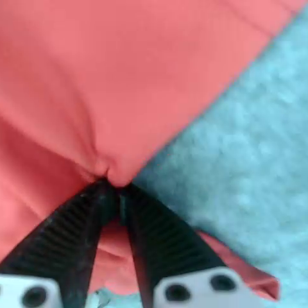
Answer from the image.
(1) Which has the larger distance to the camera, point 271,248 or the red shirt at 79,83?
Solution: point 271,248
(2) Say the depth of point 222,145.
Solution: roughly 10.9 centimeters
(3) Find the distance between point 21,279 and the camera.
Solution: roughly 7.3 centimeters
